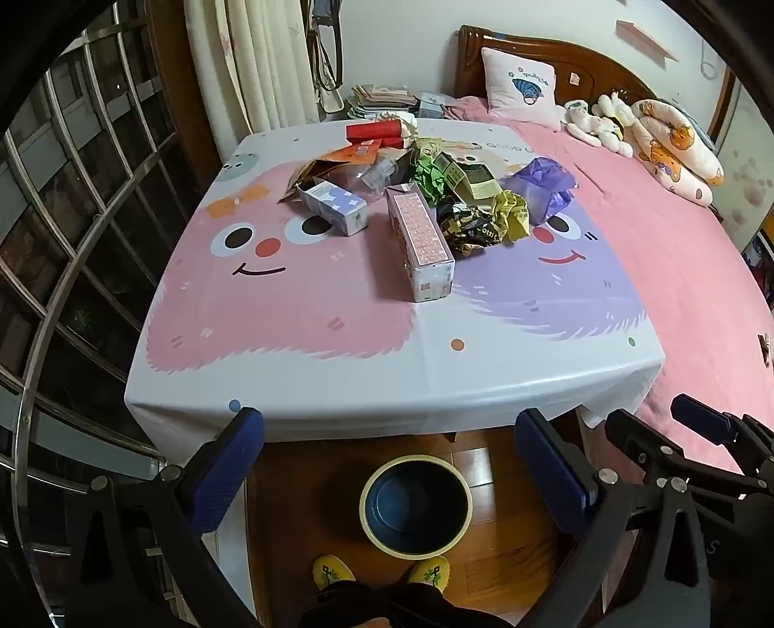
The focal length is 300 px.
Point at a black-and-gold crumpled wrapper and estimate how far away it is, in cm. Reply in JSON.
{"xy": [467, 227], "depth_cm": 28.9}
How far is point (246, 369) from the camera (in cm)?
26.0
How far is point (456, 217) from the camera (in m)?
0.289
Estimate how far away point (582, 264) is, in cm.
33.1
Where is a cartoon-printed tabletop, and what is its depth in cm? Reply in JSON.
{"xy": [338, 338], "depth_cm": 27.6}
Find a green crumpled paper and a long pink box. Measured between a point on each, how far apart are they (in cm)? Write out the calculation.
Green crumpled paper: pixel (428, 176), depth ≈ 35.8 cm
Long pink box: pixel (420, 241), depth ≈ 27.0 cm
Difference in the image plane ≈ 12.2 cm
Depth difference = 35.8 - 27.0 = 8.8 cm
Distance = sqrt(difference in the image plane^2 + depth difference^2) = sqrt(12.2^2 + 8.8^2) = 15.0 cm
